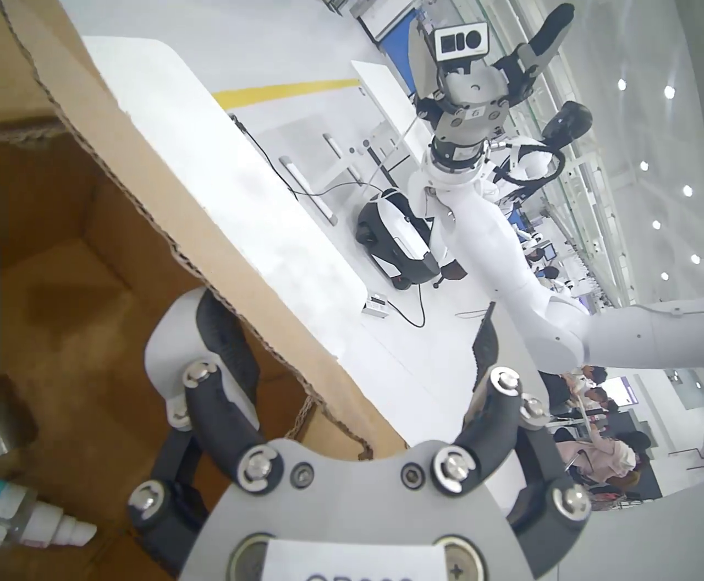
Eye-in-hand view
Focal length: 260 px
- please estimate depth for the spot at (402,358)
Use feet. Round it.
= 6
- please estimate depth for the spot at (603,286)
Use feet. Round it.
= 18
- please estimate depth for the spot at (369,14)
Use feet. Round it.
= 17
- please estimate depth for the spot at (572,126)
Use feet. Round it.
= 4
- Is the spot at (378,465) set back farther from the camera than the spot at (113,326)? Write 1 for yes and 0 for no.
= 0
